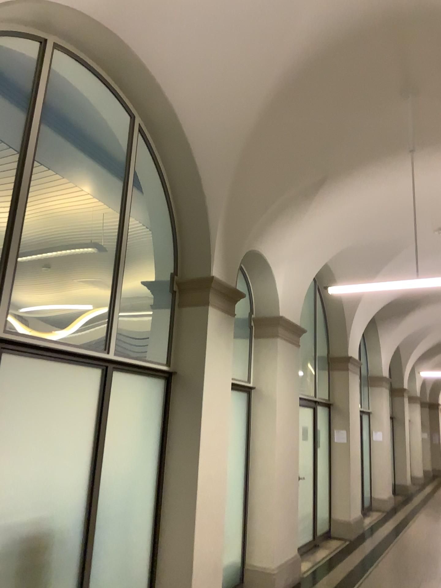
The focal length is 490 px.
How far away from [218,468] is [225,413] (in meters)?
0.49

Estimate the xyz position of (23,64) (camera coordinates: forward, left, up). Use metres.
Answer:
(3.88, 1.56, 1.77)

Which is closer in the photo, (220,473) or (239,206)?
(220,473)

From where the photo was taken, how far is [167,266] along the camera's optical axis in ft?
15.7

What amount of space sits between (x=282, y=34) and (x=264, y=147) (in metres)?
1.03

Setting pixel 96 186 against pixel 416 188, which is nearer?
pixel 96 186

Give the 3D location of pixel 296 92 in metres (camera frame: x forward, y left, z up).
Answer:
(4.12, -0.65, 1.65)

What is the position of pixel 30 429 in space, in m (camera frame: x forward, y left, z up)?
(2.98, 1.16, -0.87)

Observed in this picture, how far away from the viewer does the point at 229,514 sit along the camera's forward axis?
4.62 metres

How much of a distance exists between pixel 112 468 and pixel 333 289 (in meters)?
2.41

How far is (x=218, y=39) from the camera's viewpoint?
3646 mm

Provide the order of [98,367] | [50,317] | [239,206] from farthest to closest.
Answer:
[239,206]
[98,367]
[50,317]

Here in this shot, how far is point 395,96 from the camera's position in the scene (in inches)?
174

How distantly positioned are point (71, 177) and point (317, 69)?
84.6 inches

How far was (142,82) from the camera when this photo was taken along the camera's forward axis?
3.85 meters

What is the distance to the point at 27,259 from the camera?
302cm

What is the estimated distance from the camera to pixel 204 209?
450 cm

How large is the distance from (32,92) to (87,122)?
133 centimetres

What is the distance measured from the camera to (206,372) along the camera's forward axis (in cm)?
434

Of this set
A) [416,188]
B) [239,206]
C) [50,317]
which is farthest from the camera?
[239,206]

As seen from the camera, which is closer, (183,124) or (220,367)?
(183,124)

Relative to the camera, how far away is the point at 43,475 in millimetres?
3057

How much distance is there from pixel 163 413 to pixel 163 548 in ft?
3.49
